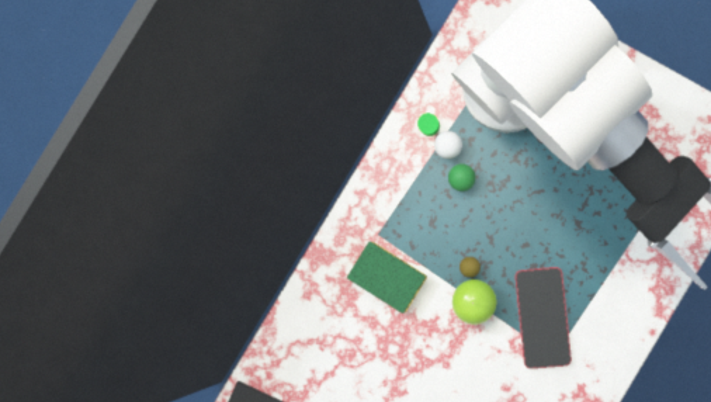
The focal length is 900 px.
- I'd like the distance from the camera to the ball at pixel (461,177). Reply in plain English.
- Around 1.34 meters.
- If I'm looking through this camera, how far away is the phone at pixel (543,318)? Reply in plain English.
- Looks like 1.34 meters.
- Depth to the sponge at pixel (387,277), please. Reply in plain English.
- Roughly 1.36 meters from the viewpoint.
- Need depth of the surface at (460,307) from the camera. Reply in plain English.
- It's 1.31 meters away.
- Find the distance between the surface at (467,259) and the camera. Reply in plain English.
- It's roughly 1.35 meters from the lens.
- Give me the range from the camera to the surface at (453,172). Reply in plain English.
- Estimated at 1.35 meters.
